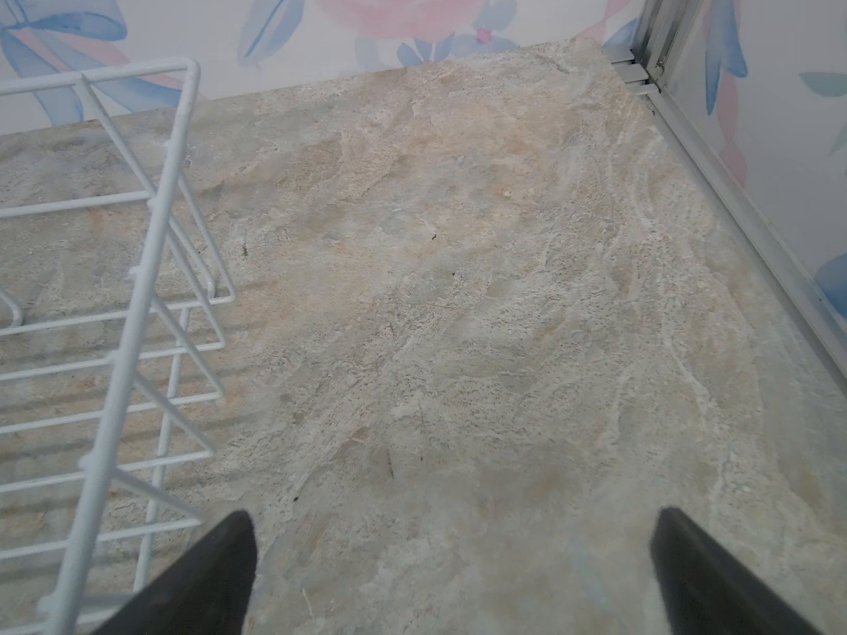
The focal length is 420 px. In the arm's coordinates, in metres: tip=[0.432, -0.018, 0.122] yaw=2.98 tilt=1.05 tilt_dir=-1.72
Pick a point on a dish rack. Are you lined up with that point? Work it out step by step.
Dish rack: pixel (70, 608)
Where the gripper would land if it went straight down: (454, 561)
Gap right in the picture ≈ -0.075 m
Gap up in the picture ≈ -0.012 m
Picture right, in the arm's axes = (cos(yaw), sin(yaw)) = (cos(2.98), sin(2.98)) = (-0.987, 0.161)
Picture up, in the arm's axes = (-sin(yaw), cos(yaw)) = (-0.161, -0.987)
Move = gap right × picture right + gap up × picture up = -0.075 × (-0.987, 0.161) + (-0.012) × (-0.161, -0.987) = (0.076, 0.000) m
New position = tip + move = (0.432, -0.018) + (0.076, 0.000) = (0.508, -0.018) m
Length of the move = √(0.076² + 0.000²) = 0.076 m
Lined up (within 0.02 m)? 0.076 ≥ 0.02, so no
